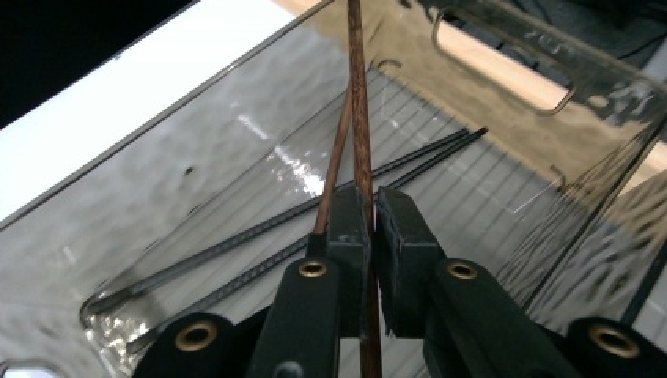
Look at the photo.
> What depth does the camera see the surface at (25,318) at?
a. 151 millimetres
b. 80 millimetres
a.
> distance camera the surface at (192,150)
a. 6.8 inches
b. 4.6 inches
a.
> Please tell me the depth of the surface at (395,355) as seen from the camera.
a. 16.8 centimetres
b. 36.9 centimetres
a.
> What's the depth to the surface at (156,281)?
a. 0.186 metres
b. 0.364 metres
a.
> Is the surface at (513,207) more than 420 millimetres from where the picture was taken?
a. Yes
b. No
b.
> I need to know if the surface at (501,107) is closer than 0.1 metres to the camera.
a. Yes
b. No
b.
